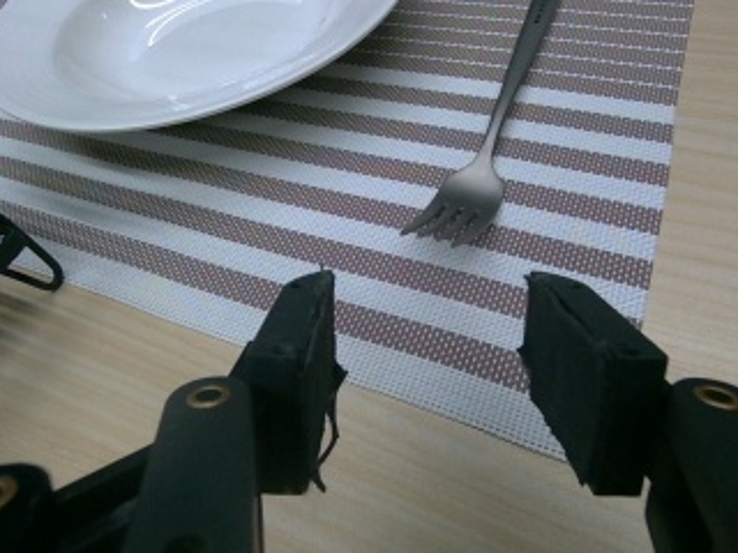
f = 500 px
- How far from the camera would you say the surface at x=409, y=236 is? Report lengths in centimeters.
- ~18 centimeters
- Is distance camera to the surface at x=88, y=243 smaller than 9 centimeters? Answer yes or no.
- no
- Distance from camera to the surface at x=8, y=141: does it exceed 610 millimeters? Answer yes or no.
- no
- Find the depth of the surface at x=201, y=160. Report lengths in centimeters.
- ~22 centimeters
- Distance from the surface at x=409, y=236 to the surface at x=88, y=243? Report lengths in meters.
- ~0.13 meters
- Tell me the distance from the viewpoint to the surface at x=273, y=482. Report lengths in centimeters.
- ~8 centimeters
